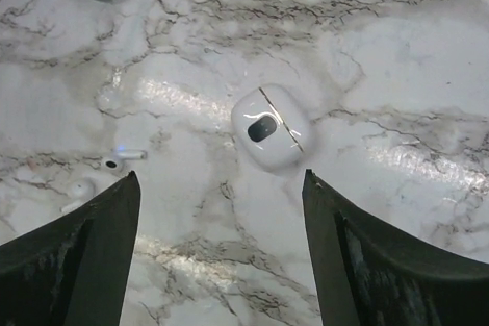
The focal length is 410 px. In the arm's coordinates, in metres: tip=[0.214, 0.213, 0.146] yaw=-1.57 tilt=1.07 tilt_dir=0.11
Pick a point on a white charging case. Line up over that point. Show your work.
White charging case: at (272, 127)
Going straight down, the gripper lands at: (268, 198)
Error right in the picture ≈ 0.007 m
Error up in the picture ≈ 0.043 m
Picture right, in the arm's axes = (cos(yaw), sin(yaw)) = (cos(-1.57), sin(-1.57)) = (0.001, -1.000)
Picture up, in the arm's axes = (-sin(yaw), cos(yaw)) = (1.000, 0.001)
Move = error right × picture right + error up × picture up = 0.007 × (0.001, -1.000) + 0.043 × (1.000, 0.001) = (0.043, -0.007) m
Target = tip + move = (0.214, 0.213) + (0.043, -0.007) = (0.257, 0.206) m
Length of the move = √(0.043² + (-0.007)²) = 0.044 m
Lined up before moving (within 0.02 m)? 0.044 ≥ 0.02, so no
